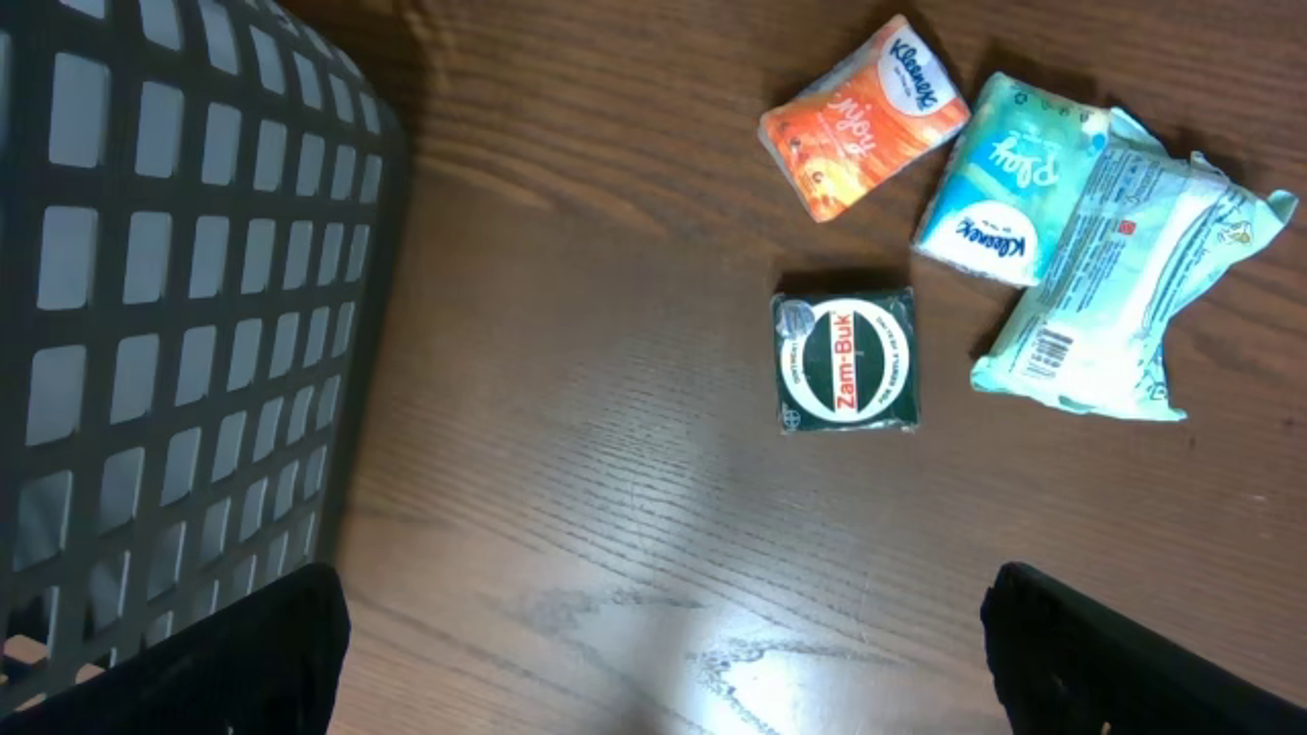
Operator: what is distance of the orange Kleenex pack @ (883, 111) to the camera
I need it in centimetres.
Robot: 26.8 centimetres from the camera.
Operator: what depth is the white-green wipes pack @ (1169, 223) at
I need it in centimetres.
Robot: The depth is 25.3 centimetres.
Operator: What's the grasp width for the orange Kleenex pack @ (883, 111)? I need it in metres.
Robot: Somewhere near 0.049 metres.
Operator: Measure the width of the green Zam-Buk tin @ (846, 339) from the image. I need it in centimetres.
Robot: I'd say 6.0 centimetres.
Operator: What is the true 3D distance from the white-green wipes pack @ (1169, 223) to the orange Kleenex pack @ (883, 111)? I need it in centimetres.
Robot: Roughly 11.7 centimetres in a straight line.
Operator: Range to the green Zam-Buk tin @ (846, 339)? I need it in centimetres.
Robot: Looks like 29.3 centimetres.
